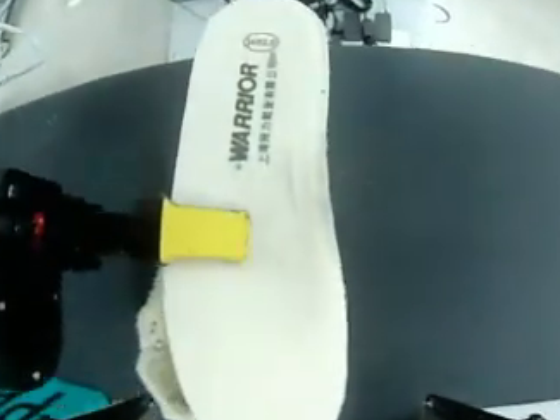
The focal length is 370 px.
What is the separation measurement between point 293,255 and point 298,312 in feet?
0.084

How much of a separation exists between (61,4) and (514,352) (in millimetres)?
1839

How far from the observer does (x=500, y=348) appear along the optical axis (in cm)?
29.7

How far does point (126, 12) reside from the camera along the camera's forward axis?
1142mm

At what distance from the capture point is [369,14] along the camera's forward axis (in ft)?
3.007

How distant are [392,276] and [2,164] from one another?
19.69 inches

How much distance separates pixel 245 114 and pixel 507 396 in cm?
37.1

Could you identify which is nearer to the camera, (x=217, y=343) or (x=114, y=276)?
(x=217, y=343)

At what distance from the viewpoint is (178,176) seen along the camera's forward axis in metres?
0.162

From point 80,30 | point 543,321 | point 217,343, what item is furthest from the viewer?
point 80,30

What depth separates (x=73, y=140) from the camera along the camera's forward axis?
366 millimetres

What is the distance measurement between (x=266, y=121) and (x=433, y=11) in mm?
1044

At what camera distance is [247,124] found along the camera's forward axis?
6.52 inches

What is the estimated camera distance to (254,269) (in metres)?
0.159

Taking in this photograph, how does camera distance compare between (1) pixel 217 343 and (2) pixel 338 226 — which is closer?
(1) pixel 217 343

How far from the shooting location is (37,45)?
1218 mm

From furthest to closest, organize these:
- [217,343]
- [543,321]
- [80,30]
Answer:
[80,30] > [543,321] > [217,343]

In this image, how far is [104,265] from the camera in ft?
1.186

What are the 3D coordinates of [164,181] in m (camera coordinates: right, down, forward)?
(-0.113, -0.031, 0.348)

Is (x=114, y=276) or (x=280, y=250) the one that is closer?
(x=280, y=250)

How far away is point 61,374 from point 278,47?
45.9cm

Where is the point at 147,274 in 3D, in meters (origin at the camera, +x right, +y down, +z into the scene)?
(-0.137, 0.063, 0.354)

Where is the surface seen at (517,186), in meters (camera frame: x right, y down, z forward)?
(0.224, -0.032, 0.294)
